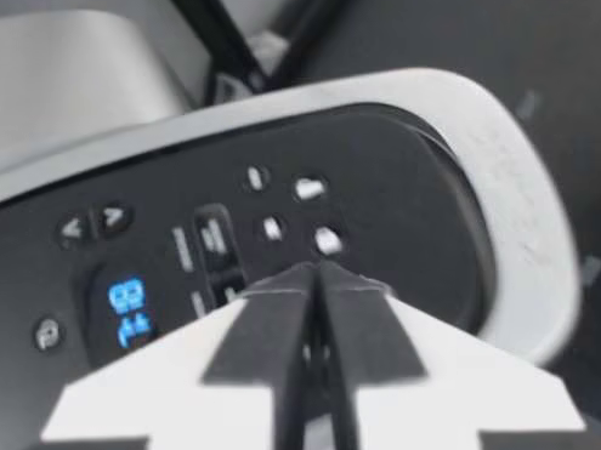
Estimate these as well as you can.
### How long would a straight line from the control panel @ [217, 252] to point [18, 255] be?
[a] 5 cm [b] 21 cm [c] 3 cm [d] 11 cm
a

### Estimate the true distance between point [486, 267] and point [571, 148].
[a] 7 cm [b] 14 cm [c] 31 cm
c

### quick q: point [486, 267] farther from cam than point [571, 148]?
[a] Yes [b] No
b

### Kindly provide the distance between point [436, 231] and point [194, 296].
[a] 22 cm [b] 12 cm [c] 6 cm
c

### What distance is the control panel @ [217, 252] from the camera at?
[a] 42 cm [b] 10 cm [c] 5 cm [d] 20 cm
d

